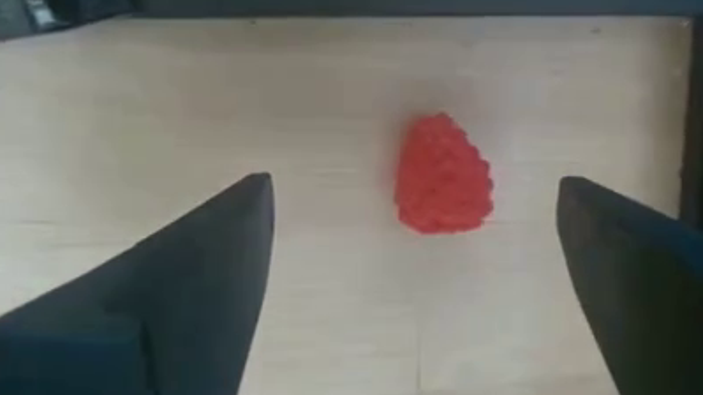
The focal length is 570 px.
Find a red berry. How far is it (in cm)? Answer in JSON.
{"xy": [441, 171], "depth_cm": 13.4}
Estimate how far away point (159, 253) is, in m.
0.071
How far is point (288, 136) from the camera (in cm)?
14.0
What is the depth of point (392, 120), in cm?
14.4
